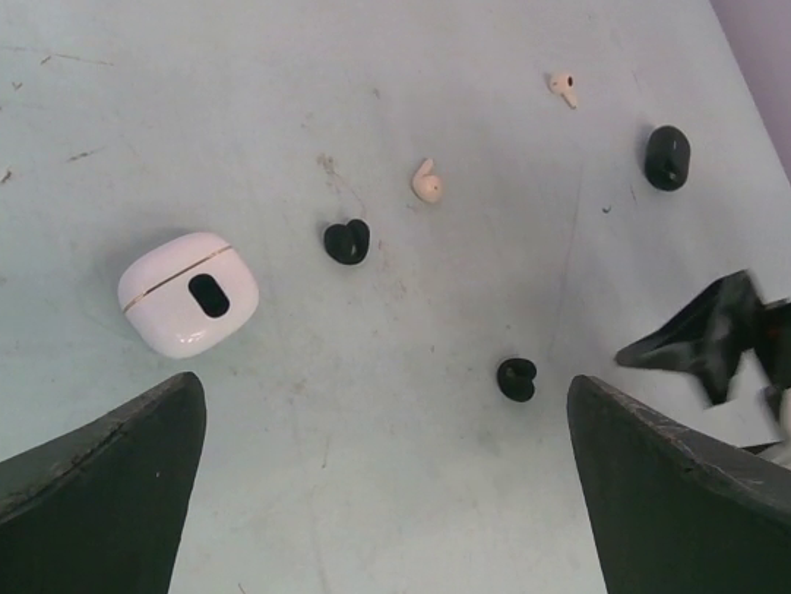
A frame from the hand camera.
If you ran np.flipud on the photo, which side would the charging case at x=187, y=290 appear on, right or left?

left

If the robot shifts sideways to the camera's left, does it go toward or away from the charging case at x=187, y=290?

toward

